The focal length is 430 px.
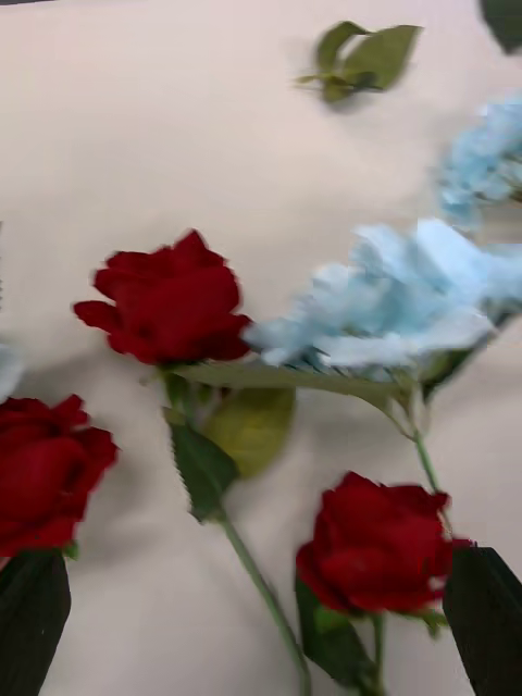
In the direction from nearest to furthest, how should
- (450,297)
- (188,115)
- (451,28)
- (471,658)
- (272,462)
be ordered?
(471,658) < (450,297) < (272,462) < (188,115) < (451,28)

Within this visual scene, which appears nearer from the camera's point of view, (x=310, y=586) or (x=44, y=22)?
(x=310, y=586)

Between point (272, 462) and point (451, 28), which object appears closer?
point (272, 462)

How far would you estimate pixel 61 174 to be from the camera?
267mm

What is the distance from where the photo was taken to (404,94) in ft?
1.191

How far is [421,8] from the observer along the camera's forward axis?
39.4cm

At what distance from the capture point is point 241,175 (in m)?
0.301

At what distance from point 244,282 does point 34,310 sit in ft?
0.419

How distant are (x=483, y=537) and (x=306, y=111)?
0.336 metres

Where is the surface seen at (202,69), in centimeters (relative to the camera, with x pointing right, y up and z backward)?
(-4.1, 20.8, -31.4)

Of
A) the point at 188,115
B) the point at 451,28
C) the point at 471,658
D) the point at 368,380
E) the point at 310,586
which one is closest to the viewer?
the point at 471,658

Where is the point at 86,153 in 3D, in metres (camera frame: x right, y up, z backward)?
(-0.112, 0.126, -0.275)

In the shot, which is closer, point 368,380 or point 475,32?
point 368,380

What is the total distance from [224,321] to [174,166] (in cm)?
13.8

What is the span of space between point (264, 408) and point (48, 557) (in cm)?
15.6

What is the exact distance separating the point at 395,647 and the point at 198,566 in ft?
0.428

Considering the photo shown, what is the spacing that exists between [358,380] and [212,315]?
7.6 cm

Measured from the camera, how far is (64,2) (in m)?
0.296

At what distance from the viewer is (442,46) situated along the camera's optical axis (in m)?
0.390

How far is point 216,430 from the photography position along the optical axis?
231mm

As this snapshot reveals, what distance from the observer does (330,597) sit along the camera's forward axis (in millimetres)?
218

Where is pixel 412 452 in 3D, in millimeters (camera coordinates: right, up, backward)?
(104, -71, -286)

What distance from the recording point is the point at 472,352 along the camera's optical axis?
20.5cm
